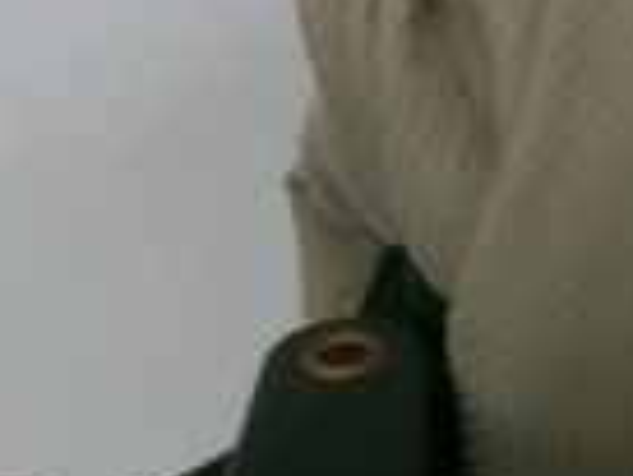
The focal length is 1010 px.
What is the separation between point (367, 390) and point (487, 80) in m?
0.025

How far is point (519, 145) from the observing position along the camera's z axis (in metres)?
0.071

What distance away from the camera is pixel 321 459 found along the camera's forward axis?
67 mm

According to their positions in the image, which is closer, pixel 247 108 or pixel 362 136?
pixel 362 136

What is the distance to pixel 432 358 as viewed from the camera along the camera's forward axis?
0.258 feet

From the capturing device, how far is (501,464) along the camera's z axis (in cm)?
7.4

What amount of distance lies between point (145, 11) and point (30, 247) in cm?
7.4

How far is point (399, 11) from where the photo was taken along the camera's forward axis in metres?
0.079

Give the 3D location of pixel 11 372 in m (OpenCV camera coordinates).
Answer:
(-0.079, 0.035, 0.304)

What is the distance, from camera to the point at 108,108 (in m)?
0.309

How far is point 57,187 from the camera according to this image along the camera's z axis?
30.9cm

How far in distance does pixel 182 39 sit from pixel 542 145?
0.814 ft

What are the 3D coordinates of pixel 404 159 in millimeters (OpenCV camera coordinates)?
(7, -6, 79)

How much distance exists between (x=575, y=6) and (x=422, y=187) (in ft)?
0.061

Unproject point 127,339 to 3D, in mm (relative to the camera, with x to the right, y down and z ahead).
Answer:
(-49, 27, 296)

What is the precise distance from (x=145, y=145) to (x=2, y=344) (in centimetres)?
6.5

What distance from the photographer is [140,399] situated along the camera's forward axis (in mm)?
293

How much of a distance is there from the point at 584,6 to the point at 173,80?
244mm

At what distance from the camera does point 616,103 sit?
69 mm
